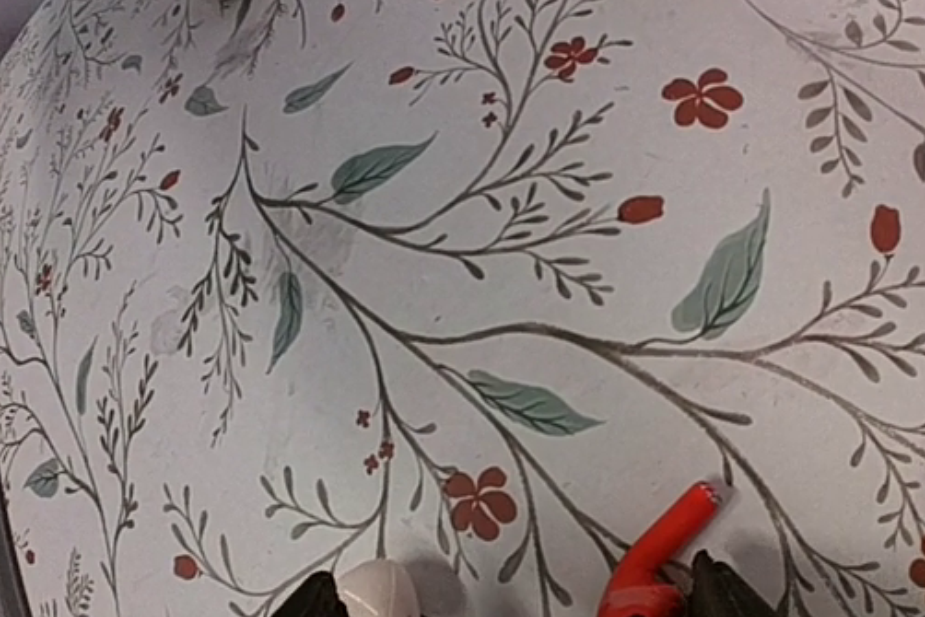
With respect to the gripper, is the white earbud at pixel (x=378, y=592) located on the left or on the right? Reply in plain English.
Hmm, left.
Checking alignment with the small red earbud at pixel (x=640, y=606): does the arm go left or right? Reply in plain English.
Right.
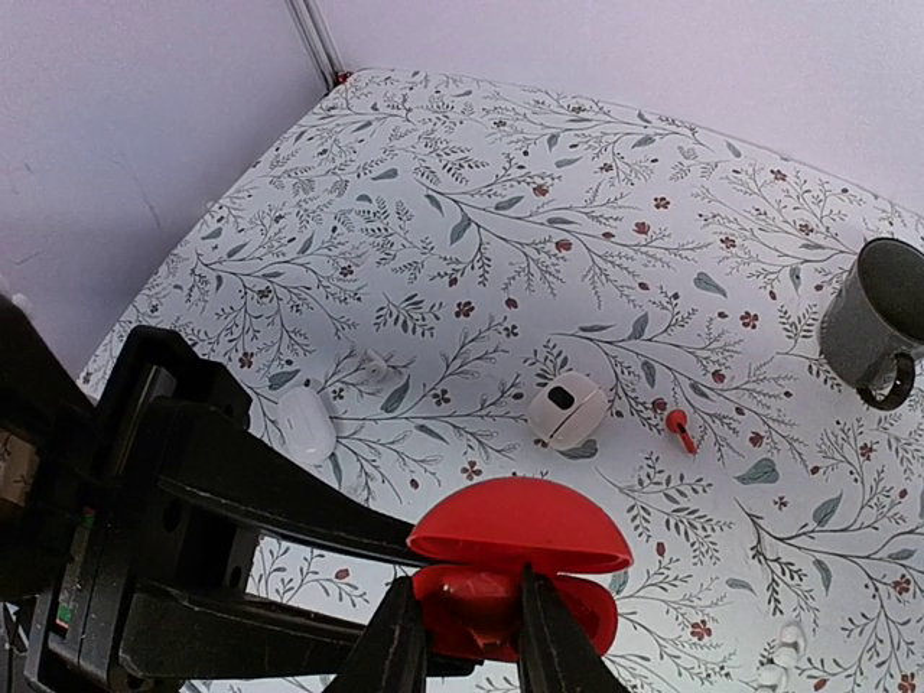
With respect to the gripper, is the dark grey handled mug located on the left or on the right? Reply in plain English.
Hmm, right.
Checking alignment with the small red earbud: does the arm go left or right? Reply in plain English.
Right.
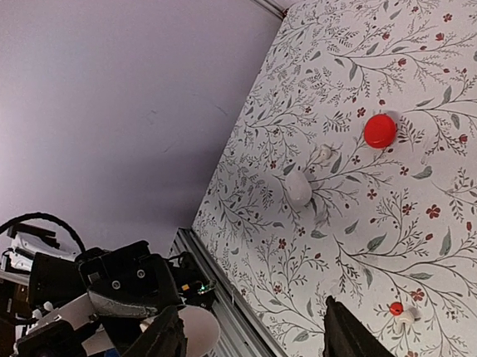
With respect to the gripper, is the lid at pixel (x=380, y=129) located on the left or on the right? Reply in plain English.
Hmm, right.
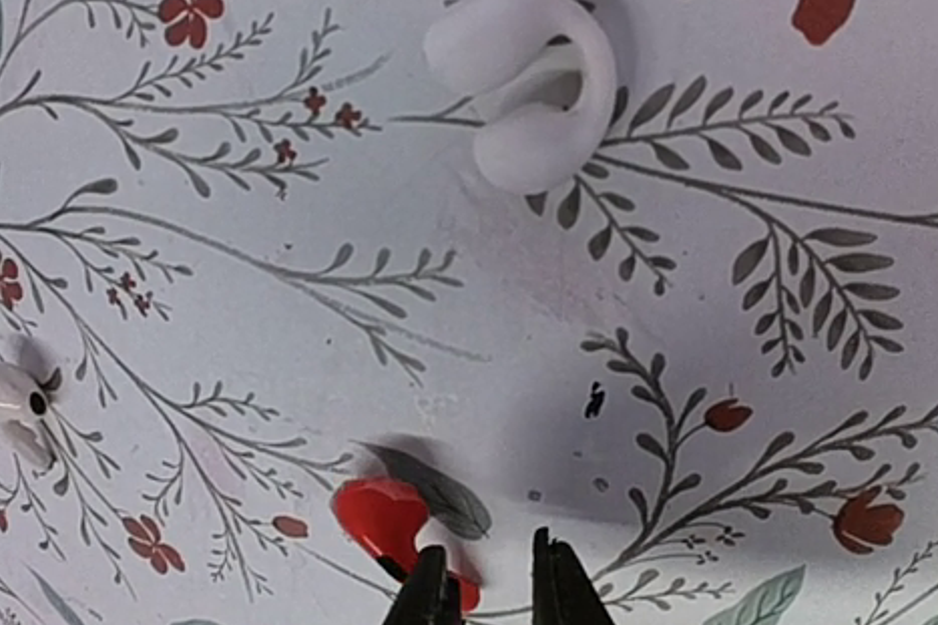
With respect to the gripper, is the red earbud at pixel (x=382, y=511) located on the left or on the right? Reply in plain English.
Hmm, left.
